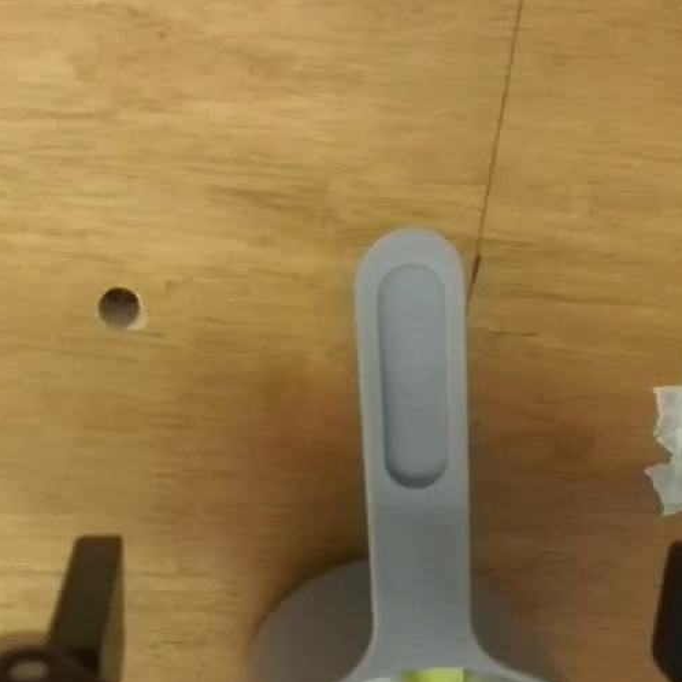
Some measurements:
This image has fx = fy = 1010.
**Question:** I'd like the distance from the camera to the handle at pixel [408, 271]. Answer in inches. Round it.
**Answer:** 7 inches.

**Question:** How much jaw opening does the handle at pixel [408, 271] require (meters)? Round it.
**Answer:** 0.02 meters.

